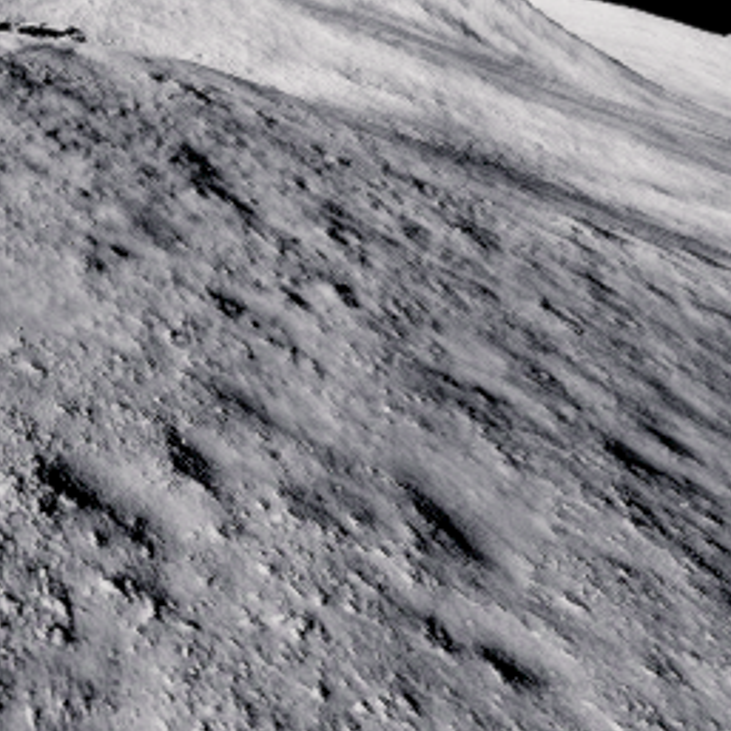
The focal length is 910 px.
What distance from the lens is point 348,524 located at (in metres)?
6.75

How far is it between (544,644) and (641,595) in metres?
1.32

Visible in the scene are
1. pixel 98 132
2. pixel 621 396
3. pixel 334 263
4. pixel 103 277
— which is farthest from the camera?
pixel 98 132

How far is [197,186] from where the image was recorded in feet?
44.2

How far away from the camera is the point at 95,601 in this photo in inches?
200

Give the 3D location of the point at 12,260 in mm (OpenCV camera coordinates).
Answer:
(-3466, -994, 8536)

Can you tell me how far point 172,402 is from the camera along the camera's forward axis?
23.9 feet

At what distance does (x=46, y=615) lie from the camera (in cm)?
484

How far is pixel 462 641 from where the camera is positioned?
20.1 feet

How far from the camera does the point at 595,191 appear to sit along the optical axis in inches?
2884

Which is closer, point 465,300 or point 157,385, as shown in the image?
point 157,385

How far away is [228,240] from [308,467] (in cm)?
510

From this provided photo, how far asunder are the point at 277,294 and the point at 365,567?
4600 mm

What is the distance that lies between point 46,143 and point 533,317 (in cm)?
739

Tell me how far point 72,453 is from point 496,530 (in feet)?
10.5

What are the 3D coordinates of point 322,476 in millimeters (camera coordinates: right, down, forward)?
(-371, 763, 7195)

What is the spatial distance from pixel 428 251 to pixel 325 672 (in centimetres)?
990

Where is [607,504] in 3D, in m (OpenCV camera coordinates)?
(1.91, 1.04, 8.65)

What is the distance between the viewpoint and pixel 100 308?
327 inches

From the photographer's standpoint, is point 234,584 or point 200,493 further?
point 200,493

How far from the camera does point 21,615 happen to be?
15.6 feet

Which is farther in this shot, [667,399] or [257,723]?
[667,399]

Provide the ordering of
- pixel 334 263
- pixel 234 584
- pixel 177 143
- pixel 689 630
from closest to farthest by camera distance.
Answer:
pixel 234 584 < pixel 689 630 < pixel 334 263 < pixel 177 143
